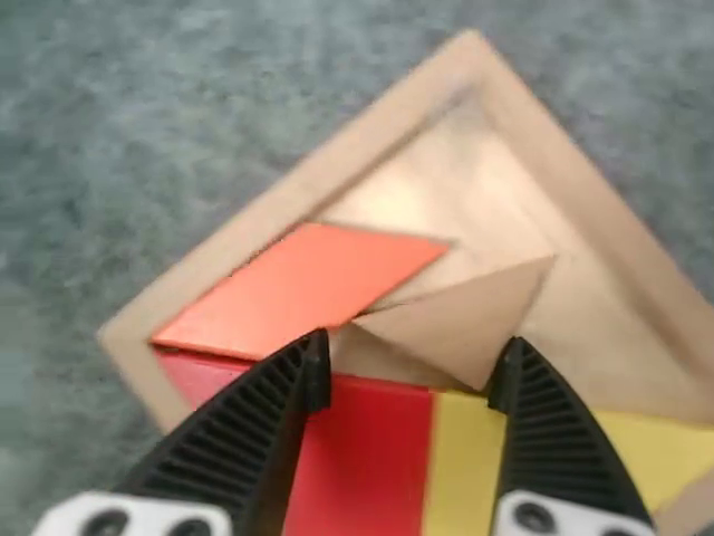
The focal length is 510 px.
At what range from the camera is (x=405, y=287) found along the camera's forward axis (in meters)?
0.143

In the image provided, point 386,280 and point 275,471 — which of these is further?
point 386,280

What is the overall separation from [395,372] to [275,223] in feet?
0.176

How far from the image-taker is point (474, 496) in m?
0.133

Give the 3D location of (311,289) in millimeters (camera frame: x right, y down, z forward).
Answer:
(-11, 8, 142)

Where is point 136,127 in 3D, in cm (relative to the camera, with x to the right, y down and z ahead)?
(-6.5, -4.0, 15.3)

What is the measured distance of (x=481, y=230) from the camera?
0.461 ft

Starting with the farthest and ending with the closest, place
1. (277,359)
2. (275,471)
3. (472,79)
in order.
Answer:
(472,79) → (277,359) → (275,471)

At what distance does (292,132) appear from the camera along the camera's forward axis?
0.148 metres

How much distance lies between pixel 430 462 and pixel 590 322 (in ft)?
0.189

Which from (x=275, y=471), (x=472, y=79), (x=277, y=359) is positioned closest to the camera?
(x=275, y=471)

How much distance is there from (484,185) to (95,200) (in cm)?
11.6

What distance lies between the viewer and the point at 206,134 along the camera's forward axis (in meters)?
0.151

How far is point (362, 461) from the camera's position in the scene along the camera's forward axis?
13.8 centimetres

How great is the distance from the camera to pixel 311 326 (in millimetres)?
142

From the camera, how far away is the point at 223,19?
15.1cm

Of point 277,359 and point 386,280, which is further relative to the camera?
point 386,280

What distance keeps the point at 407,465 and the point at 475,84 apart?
10.3cm

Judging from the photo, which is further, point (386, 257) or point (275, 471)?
point (386, 257)

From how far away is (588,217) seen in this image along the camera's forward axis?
0.439 feet

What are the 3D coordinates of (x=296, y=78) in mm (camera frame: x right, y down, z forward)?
(-16, -53, 148)

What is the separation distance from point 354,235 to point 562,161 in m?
0.058

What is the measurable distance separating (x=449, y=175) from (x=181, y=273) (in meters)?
0.081
